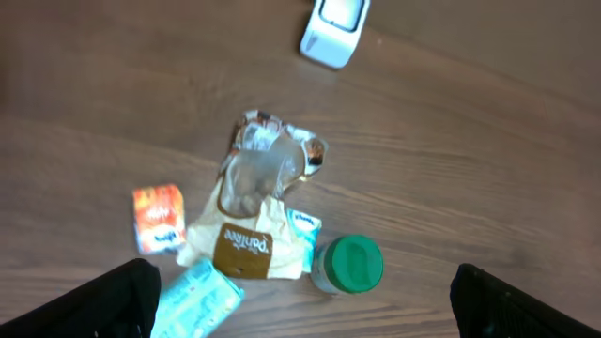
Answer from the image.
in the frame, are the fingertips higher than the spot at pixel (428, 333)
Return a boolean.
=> True
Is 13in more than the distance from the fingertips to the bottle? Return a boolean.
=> True
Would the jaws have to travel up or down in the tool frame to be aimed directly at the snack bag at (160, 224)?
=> Down
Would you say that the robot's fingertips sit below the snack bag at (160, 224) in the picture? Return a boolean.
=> True
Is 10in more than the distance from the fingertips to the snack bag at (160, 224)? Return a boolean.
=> False
